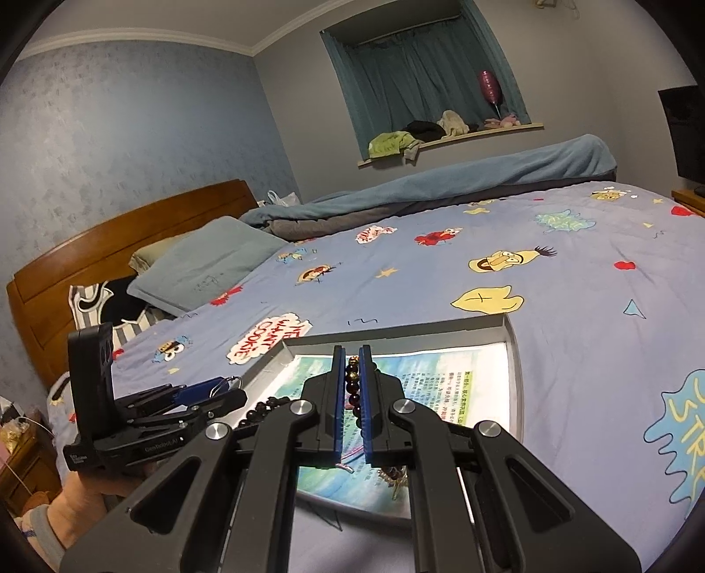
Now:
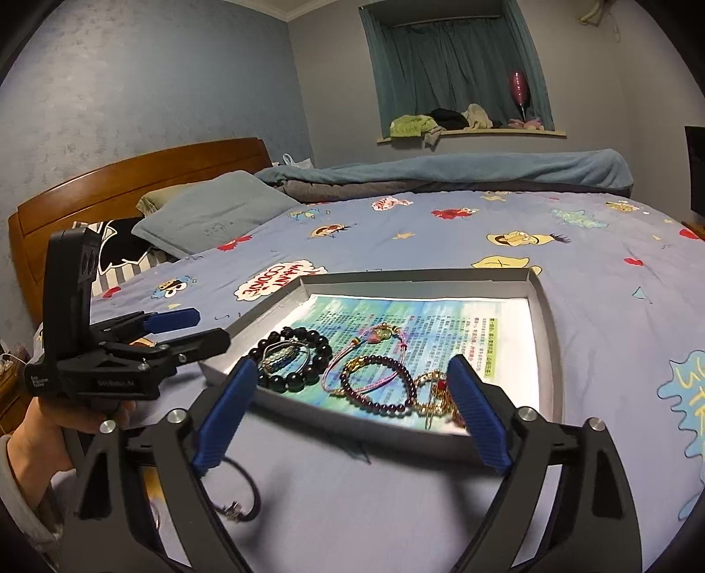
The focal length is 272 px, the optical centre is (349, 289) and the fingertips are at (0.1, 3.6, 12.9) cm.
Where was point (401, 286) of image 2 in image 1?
[378, 343]
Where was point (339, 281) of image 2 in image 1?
[318, 342]
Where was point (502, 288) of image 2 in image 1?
[478, 335]
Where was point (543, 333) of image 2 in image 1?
[514, 388]
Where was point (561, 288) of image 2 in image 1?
[543, 318]
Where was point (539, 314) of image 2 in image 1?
[512, 363]
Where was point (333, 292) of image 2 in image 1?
[315, 352]
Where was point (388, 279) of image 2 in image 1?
[364, 337]
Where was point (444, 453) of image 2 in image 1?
[406, 522]
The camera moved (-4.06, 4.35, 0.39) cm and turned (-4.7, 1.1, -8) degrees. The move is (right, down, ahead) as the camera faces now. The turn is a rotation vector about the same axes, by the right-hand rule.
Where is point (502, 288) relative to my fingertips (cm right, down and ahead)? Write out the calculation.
Same point in image 1: (478, 335)
Lens distortion: too large to triangulate
Depth by eye ≈ 24.7 cm
Right of the camera ≈ 15.8 cm
Down from the camera ≈ -0.1 cm
Offset = (right, down, depth) − fingertips = (15.8, -0.1, 24.7) − (0.1, 3.6, 12.9) = (15.7, -3.7, 11.8) cm
Between the fingers? no
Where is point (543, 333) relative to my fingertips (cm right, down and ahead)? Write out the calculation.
Same point in image 1: (514, 388)
Lens distortion: too large to triangulate
Depth by eye ≈ 16.7 cm
Right of the camera ≈ 14.9 cm
Down from the camera ≈ 3.3 cm
Offset = (right, down, depth) − fingertips = (14.9, 3.3, 16.7) − (0.1, 3.6, 12.9) = (14.8, -0.3, 3.8) cm
Between the fingers? no
